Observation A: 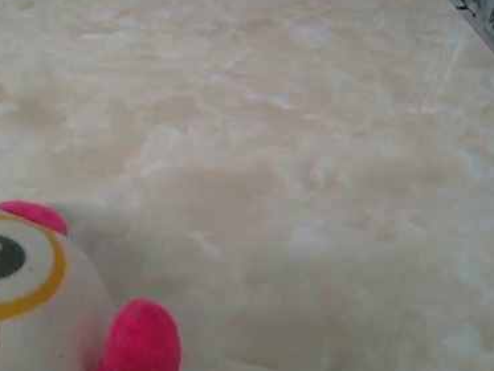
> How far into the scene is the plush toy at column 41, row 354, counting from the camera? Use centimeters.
14.5 centimetres.
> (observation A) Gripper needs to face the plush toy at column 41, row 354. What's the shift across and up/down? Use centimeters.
Left: 5.8 centimetres, down: 5.0 centimetres.
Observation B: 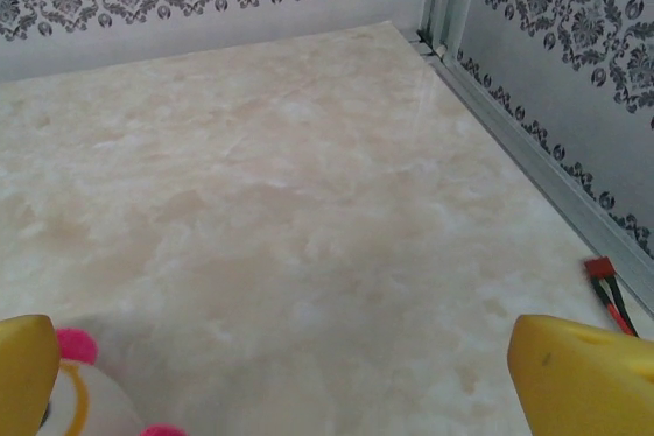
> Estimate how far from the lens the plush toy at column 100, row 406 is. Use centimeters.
18.2 centimetres.
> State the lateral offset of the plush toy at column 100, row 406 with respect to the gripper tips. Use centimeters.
Left: 7.3 centimetres.
